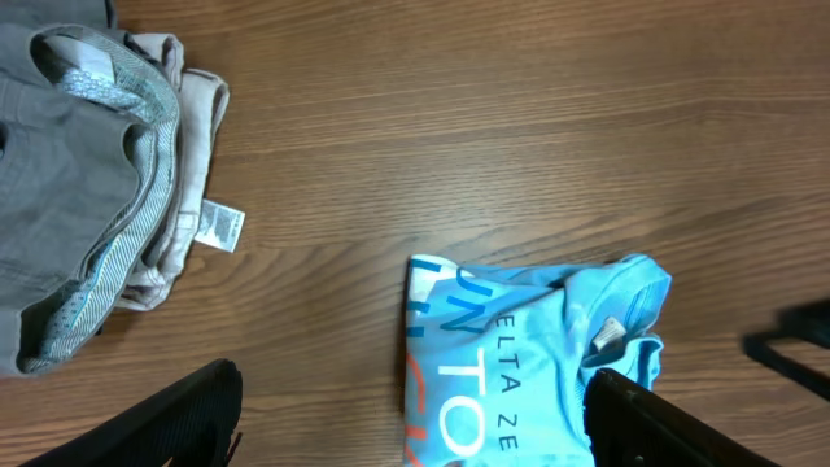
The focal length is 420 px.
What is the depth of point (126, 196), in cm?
30.3
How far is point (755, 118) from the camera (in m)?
0.410
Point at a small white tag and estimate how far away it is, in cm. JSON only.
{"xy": [221, 219], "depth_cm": 36.6}
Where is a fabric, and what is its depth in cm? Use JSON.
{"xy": [509, 354], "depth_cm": 30.0}
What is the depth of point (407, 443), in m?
0.303
